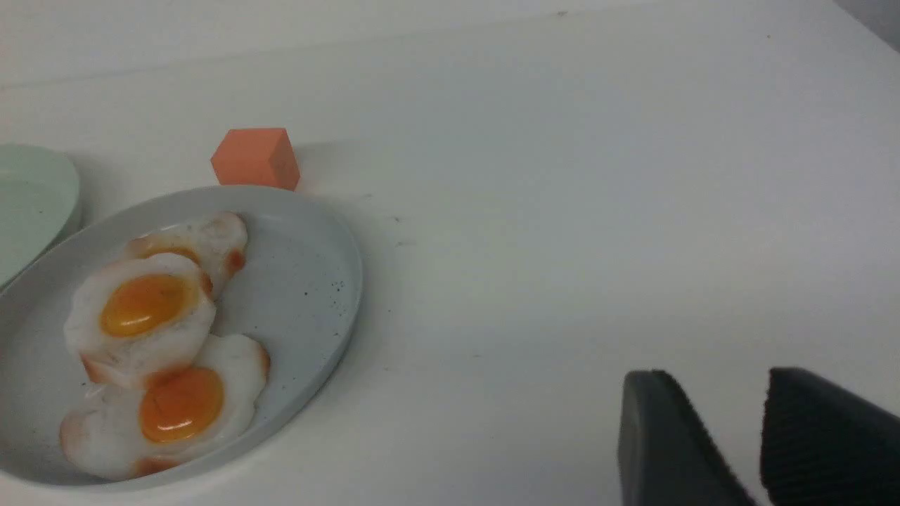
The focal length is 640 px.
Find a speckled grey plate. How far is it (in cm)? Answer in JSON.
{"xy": [309, 260], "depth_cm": 34.7}
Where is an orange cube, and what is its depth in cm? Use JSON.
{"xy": [254, 158], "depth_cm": 36.6}
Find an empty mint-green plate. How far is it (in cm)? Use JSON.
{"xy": [31, 197], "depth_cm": 41.1}
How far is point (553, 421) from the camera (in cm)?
26.6
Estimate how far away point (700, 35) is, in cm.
49.1
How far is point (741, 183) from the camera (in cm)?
36.2
